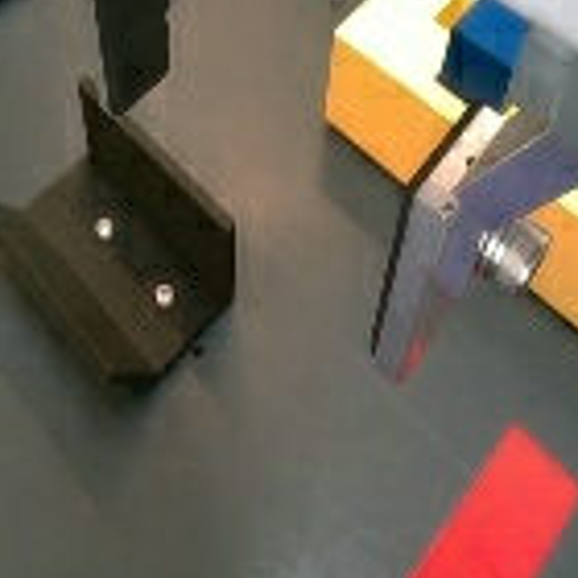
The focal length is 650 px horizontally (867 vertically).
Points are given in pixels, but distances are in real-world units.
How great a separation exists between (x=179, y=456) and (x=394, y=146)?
0.628 ft

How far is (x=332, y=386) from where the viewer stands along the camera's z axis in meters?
0.344

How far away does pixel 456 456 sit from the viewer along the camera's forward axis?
33.0cm

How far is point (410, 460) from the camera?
12.90 inches

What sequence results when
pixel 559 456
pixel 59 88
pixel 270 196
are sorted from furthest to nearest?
pixel 59 88
pixel 270 196
pixel 559 456

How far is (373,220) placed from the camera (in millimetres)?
398

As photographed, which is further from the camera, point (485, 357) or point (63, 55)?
point (63, 55)

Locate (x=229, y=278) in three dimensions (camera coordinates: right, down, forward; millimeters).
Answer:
(-33, -4, 346)

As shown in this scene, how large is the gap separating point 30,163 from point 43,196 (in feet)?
0.107

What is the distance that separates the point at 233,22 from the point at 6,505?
0.991ft

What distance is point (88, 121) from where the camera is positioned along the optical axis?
14.79 inches

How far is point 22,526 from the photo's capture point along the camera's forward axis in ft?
0.965

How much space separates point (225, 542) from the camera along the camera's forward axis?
0.300 meters

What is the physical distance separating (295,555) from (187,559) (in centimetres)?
5.0

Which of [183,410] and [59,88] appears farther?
[59,88]

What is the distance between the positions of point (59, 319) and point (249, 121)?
0.178 meters

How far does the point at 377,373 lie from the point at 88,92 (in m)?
0.200

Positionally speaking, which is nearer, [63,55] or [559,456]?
[559,456]

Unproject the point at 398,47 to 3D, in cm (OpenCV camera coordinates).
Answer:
(6.2, -10.5, 38.8)

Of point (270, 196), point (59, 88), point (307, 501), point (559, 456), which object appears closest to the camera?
point (307, 501)

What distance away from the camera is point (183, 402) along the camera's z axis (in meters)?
0.331

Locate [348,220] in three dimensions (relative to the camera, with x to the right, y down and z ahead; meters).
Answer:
(0.035, -0.030, 0.397)

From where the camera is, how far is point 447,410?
1.123 feet
